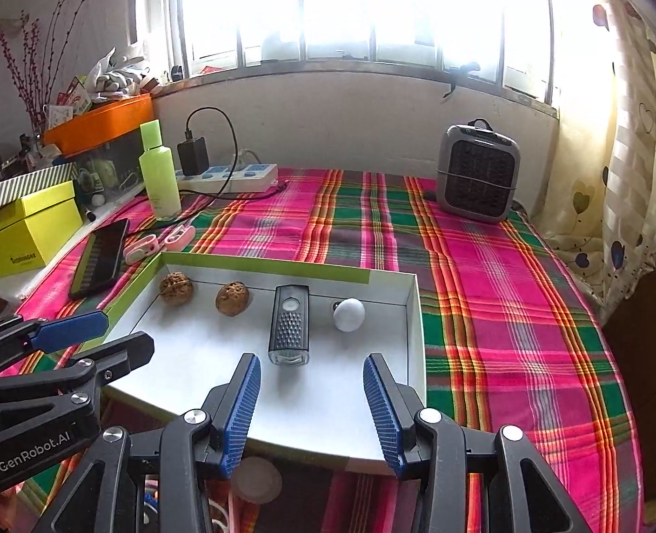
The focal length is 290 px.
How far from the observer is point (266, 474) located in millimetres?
119

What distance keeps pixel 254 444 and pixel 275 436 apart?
2.9cm

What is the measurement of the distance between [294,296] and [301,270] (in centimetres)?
2.7

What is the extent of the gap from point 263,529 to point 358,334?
15.5 cm

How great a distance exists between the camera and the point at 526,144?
19.21 inches

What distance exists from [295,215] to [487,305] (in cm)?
25.5

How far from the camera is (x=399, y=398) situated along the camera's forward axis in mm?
84

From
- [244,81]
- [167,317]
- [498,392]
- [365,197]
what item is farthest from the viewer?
[244,81]

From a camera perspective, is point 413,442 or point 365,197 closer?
point 413,442

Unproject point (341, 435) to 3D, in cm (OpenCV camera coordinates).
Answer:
(1.0, 10.2, 15.2)

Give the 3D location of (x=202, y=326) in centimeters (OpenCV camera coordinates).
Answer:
(-10.5, 4.9, 22.0)

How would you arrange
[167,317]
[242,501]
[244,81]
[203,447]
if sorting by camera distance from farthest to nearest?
[244,81], [167,317], [242,501], [203,447]

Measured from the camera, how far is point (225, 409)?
0.075 meters

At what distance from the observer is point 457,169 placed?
0.348 metres

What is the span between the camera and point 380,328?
8.70 inches

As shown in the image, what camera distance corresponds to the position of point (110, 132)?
1.309 feet

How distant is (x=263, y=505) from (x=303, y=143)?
611 millimetres

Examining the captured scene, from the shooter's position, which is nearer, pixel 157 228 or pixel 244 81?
pixel 157 228

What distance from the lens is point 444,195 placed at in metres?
0.378

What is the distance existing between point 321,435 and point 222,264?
0.548 feet

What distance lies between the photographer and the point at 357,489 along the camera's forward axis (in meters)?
0.126

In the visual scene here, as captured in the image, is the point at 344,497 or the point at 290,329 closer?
the point at 344,497

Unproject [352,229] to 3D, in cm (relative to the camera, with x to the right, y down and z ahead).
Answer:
(3.0, -4.5, 34.3)
